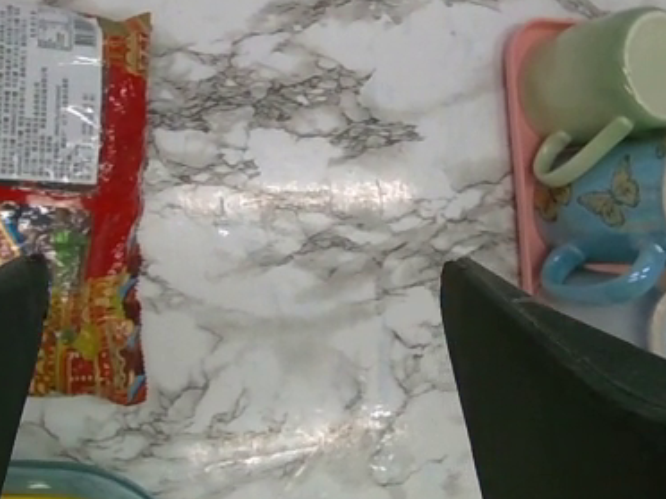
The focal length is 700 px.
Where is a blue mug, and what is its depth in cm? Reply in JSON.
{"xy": [663, 201], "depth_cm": 40.9}
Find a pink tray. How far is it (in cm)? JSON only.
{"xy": [536, 33], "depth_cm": 52.1}
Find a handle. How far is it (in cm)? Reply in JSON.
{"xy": [618, 129], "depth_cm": 44.6}
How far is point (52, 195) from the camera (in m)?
0.35
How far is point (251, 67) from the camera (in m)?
0.45
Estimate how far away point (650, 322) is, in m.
0.42
